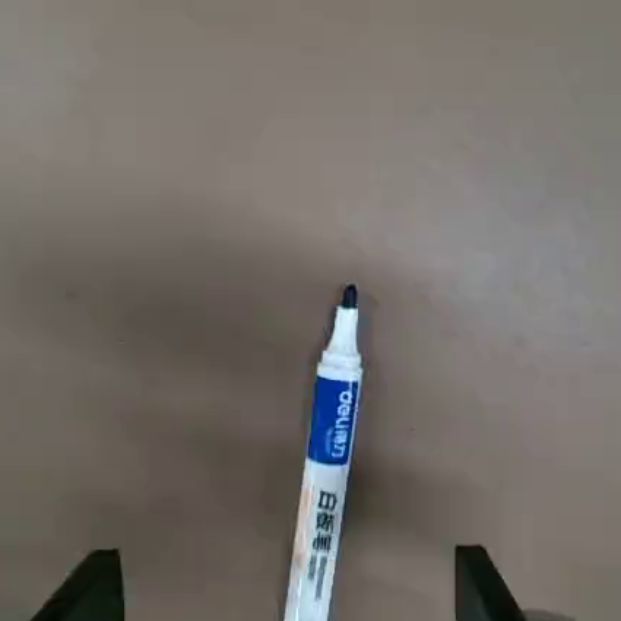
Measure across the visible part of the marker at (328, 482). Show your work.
Real span ≈ 1.5 cm
Edge pixels: (302, 479), (346, 485)
Span in the image = √((346 − 302)² + (485 − 479)²) = 44 px
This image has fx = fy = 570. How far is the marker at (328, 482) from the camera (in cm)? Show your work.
Distance = focal length × real span ÷ span in the image = 570 × 1.5 ÷ 44 = 19.4 cm
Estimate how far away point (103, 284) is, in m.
0.19
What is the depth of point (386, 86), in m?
0.18
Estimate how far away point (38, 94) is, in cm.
18.7
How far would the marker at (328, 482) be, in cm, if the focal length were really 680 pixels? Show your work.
Distance = focal length × real span ÷ span in the image = 680 × 1.5 ÷ 44 = 23.2 cm
